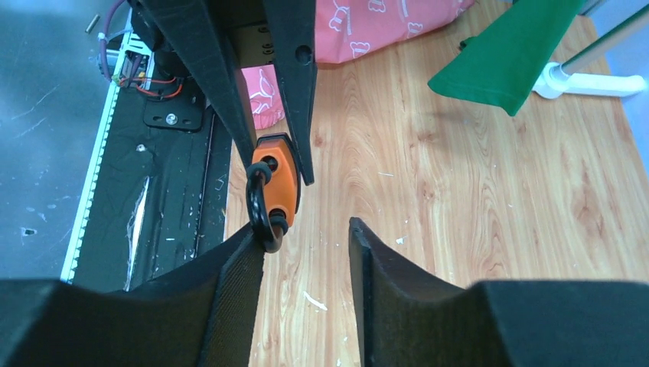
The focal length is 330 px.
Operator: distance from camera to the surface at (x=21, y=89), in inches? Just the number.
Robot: 15.4
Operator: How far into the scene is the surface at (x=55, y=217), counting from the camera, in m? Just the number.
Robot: 0.355
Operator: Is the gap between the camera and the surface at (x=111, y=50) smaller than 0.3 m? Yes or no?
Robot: no
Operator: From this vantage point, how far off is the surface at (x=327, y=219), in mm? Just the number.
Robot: 423
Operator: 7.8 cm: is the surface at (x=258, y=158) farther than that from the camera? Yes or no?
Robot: yes
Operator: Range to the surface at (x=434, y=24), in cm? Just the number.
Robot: 53.0
